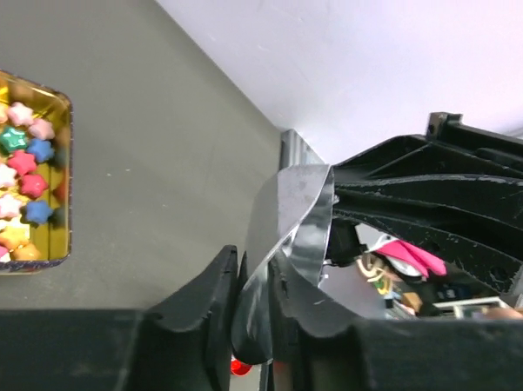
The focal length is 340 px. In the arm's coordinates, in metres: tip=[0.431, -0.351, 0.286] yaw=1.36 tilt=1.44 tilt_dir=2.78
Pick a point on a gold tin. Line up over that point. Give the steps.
Gold tin: at (67, 174)
Spot straight below the gripper: (36, 322)
Error right in the image: about -0.026 m (measured in the arm's xy plane; from this camera angle, the point appears right of the landing spot)
Error up in the image: about 0.129 m
Image right, in the arm's axes = (cos(yaw), sin(yaw)) = (cos(1.36), sin(1.36)) = (0.209, 0.978)
Image up, in the arm's axes = (-sin(yaw), cos(yaw)) = (-0.978, 0.209)
Move = error right * image right + error up * image up = -0.026 * (0.209, 0.978) + 0.129 * (-0.978, 0.209) = (-0.132, 0.002) m
New position = tip + move = (0.431, -0.351) + (-0.132, 0.002) = (0.299, -0.349) m
Length of the move = sqrt((-0.132)^2 + 0.002^2) = 0.132 m
Lined up already (within 0.02 m)? 0.132 >= 0.02, so no
